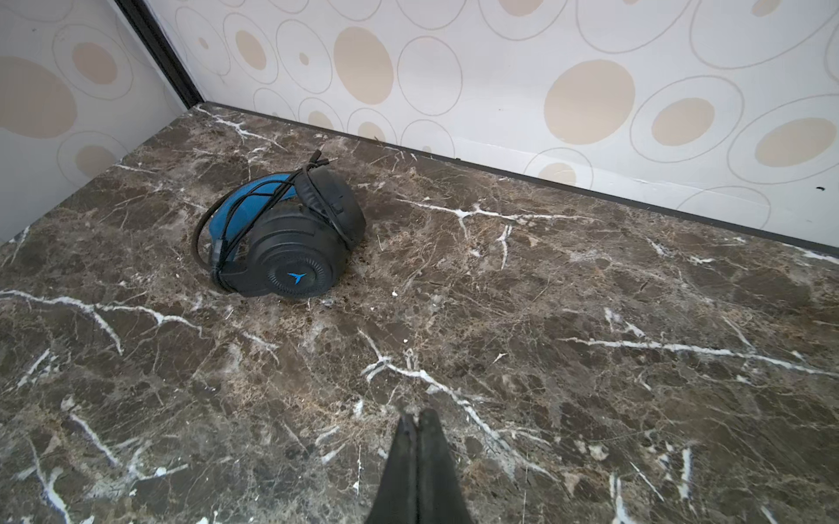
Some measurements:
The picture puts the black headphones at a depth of 0.292 m.
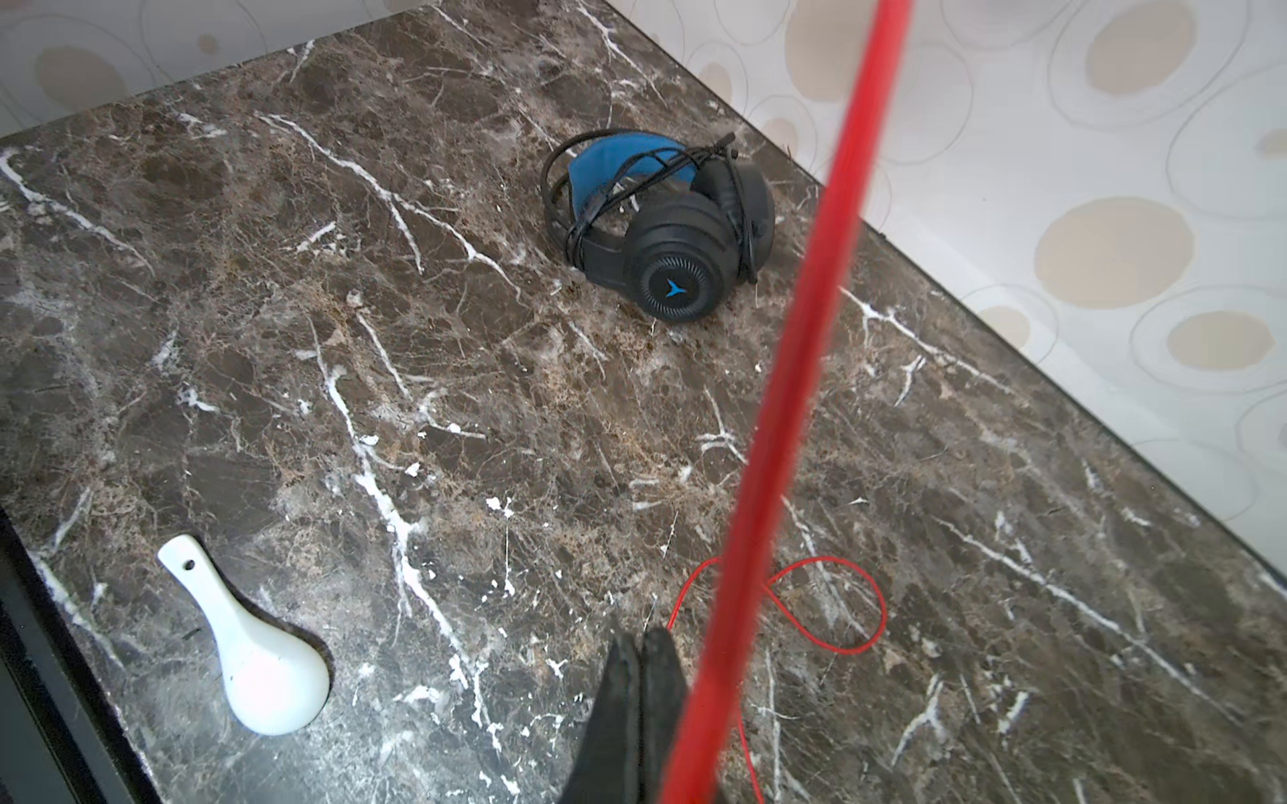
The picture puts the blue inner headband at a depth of 0.440 m.
